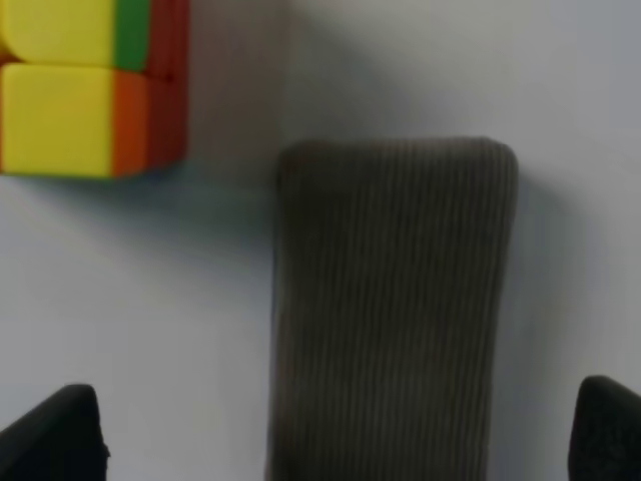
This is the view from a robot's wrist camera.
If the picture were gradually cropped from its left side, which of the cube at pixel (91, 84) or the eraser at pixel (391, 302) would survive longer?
the eraser
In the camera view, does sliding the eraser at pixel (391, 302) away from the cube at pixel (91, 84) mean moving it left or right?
right
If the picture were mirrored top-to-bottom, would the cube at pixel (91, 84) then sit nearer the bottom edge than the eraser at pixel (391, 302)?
yes
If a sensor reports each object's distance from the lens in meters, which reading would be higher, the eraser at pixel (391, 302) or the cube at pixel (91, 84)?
the eraser
